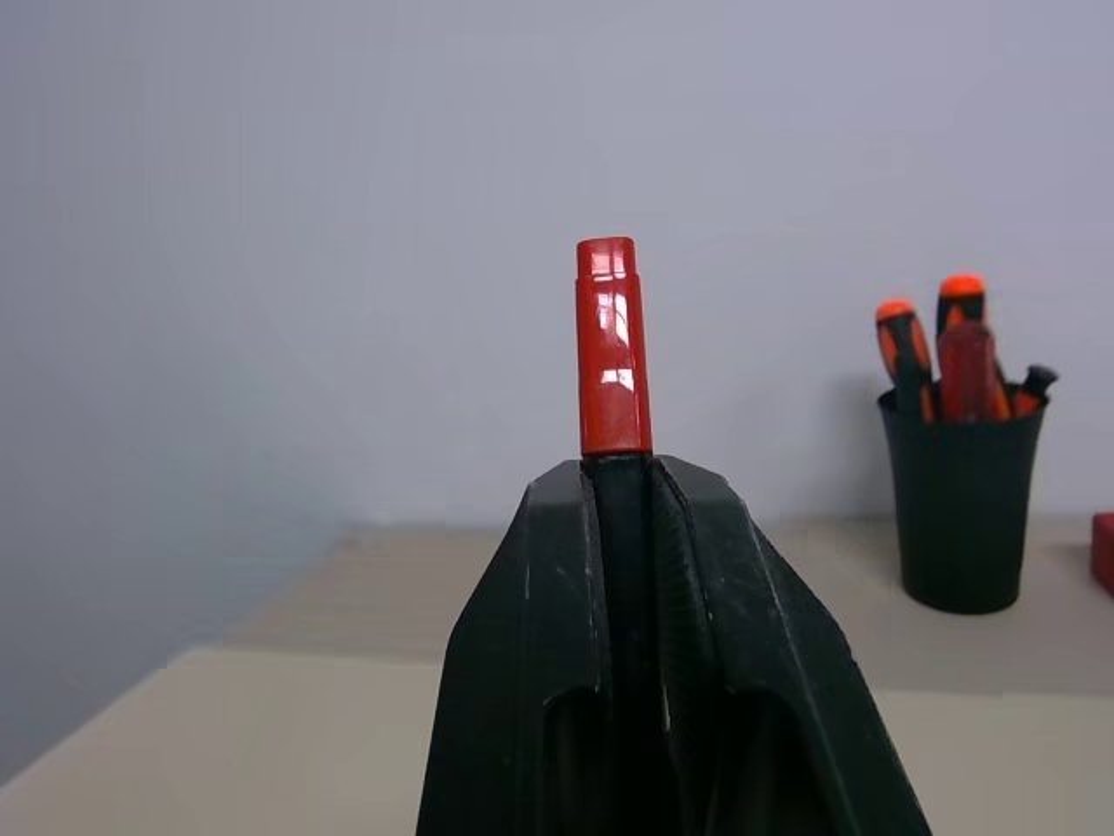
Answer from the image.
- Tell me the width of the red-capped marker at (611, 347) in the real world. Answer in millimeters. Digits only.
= 10
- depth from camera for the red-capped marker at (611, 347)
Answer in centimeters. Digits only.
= 10.5
